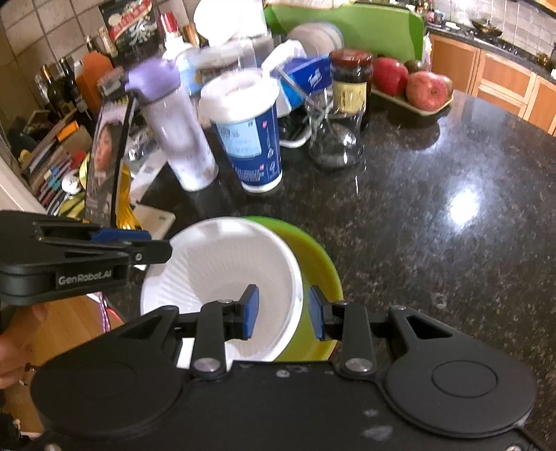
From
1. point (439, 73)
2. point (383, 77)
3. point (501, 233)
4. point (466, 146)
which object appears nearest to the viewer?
point (501, 233)

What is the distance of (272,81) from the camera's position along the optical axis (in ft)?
0.819

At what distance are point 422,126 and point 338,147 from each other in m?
0.190

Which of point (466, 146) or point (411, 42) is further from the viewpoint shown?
point (411, 42)

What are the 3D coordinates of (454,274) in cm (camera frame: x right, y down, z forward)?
(18.8, 5.3, 24.2)

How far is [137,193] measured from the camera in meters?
0.376

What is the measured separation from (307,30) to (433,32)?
6.808 ft

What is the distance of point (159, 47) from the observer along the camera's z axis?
2.286ft

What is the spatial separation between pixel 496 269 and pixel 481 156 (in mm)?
216

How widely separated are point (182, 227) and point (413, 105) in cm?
45.2

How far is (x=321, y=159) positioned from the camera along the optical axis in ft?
1.180

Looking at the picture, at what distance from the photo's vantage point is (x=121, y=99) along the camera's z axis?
23.3 centimetres

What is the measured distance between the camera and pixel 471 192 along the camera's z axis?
300 millimetres

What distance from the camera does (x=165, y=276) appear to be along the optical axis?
19.1 cm

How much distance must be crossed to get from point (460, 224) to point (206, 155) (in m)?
0.357

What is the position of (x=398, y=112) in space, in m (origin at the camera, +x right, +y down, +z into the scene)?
(0.214, -0.218, 0.425)

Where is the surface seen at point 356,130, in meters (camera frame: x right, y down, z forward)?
(0.102, -0.140, 0.347)

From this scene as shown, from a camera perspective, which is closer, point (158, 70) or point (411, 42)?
point (158, 70)

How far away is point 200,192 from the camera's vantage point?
37.0 centimetres

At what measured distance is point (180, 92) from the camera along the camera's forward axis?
0.267m

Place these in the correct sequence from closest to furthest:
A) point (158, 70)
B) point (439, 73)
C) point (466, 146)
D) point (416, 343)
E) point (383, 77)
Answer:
1. point (416, 343)
2. point (158, 70)
3. point (466, 146)
4. point (383, 77)
5. point (439, 73)

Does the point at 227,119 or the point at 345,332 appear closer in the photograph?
the point at 345,332

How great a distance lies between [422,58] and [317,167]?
0.449 meters
